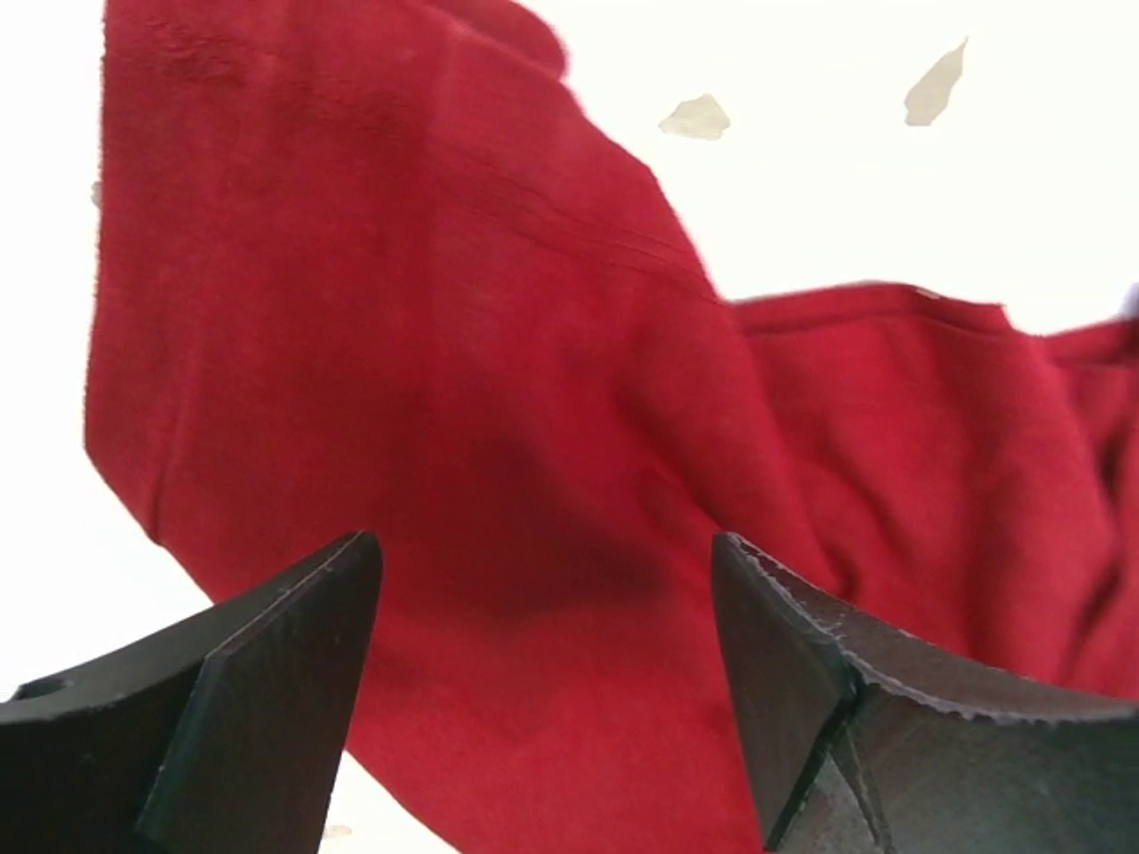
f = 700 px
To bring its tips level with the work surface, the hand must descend 0.027 m.
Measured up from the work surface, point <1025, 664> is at 0.019 m.
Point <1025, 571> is 0.018 m above the work surface.
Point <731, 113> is 0.000 m above the work surface.
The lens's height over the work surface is 0.156 m.
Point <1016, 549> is 0.017 m above the work surface.
